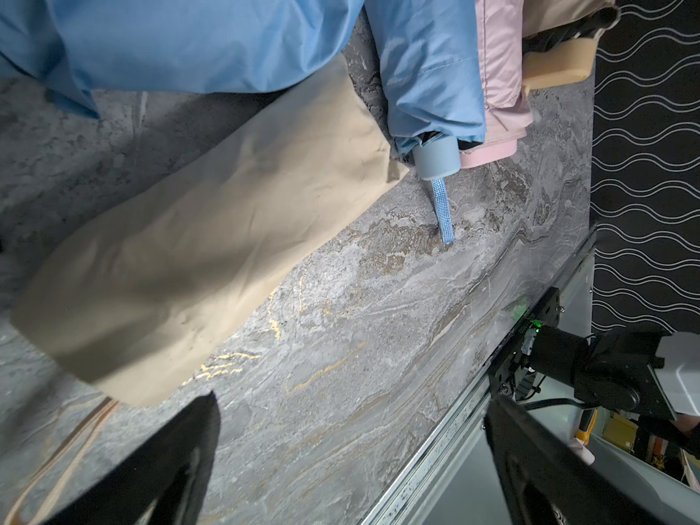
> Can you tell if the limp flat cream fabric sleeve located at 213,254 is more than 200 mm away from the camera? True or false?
false
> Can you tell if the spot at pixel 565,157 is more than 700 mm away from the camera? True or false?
false
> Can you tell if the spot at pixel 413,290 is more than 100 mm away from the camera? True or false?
true
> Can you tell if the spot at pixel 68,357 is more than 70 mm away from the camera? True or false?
true
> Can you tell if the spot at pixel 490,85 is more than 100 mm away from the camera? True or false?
true
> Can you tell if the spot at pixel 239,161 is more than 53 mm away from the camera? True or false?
true
